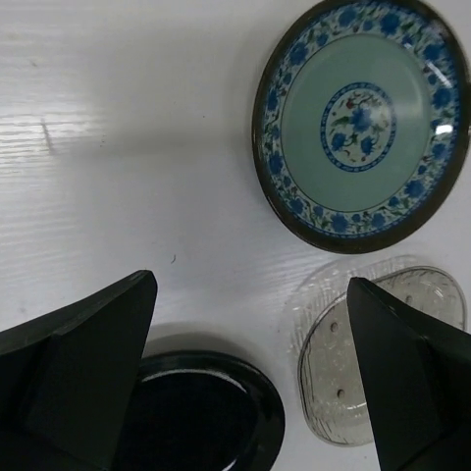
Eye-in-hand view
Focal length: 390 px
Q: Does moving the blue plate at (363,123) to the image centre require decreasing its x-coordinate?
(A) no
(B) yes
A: (B) yes
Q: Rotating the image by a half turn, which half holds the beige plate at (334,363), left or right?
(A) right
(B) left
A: (B) left
